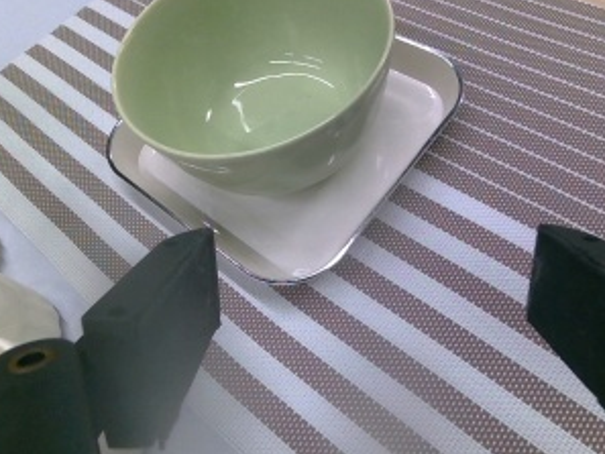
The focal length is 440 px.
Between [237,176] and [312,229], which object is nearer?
[237,176]

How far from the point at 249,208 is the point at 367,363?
0.10 metres

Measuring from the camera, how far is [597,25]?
239 millimetres

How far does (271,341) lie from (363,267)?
52mm

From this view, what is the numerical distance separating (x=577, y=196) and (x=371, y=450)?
14.5 centimetres

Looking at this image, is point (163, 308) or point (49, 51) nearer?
point (163, 308)

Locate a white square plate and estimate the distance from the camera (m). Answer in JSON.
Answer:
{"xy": [333, 220], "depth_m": 0.214}

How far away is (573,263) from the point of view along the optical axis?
0.266ft

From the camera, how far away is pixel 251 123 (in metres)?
0.25

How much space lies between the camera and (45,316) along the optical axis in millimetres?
208

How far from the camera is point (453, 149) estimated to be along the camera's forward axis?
22.0 cm

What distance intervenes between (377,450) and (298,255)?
89 mm

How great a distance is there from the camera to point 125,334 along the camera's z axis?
0.07 meters

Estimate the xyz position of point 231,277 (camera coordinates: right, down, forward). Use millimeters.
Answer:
(-33, 24, 214)

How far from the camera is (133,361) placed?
0.225 ft

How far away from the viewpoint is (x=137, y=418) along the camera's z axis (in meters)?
0.07

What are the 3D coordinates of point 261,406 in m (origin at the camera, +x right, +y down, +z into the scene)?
(-0.016, 0.074, 0.184)

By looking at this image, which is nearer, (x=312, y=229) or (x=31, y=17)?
(x=312, y=229)
